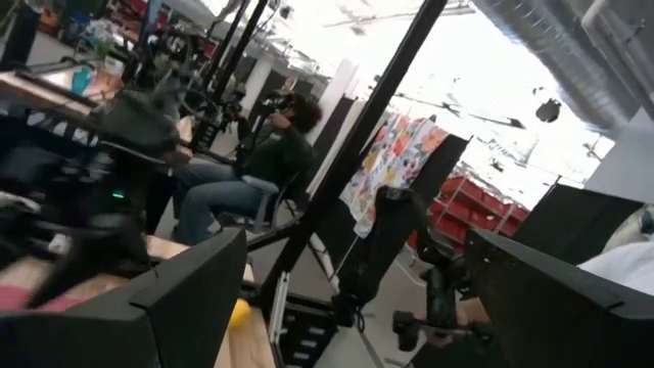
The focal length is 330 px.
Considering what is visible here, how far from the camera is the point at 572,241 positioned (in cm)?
186.8

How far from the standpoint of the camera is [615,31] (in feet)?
6.975

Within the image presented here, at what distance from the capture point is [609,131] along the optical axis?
3366 mm

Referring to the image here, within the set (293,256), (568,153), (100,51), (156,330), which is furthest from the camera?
(568,153)

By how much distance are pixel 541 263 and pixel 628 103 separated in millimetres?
4228

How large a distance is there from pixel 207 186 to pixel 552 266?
87.73 inches

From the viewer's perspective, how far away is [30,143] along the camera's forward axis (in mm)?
1342

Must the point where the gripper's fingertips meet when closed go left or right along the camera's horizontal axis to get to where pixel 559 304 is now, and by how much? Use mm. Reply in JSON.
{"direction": "right", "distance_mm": 38}

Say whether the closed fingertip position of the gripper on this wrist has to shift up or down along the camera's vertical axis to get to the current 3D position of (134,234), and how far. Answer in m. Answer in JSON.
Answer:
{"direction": "down", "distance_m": 0.028}

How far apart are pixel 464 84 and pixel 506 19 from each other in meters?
1.635

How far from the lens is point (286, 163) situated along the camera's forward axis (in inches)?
88.11

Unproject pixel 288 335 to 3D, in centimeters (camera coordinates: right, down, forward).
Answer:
(-10.2, 37.6, 83.3)

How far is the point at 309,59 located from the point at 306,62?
6.3 cm

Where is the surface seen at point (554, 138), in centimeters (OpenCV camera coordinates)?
(282.3, -60.4, 410.9)

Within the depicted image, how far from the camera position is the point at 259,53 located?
4828mm

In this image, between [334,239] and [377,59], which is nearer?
[334,239]

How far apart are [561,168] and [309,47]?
3777mm

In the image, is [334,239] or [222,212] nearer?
[222,212]

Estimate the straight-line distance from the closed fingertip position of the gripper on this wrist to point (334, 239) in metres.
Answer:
3.459

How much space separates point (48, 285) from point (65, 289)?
0.047ft

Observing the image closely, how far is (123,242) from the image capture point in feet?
1.040

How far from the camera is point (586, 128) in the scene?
3.559m

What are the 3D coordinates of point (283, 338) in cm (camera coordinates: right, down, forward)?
(-11.5, 38.3, 82.9)

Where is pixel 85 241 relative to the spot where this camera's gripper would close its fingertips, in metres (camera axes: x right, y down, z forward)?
(-0.238, 0.032, 0.196)

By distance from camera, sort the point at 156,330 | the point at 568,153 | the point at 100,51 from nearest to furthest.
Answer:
the point at 156,330, the point at 100,51, the point at 568,153

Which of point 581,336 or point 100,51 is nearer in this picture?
point 581,336

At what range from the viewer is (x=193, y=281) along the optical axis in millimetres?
73
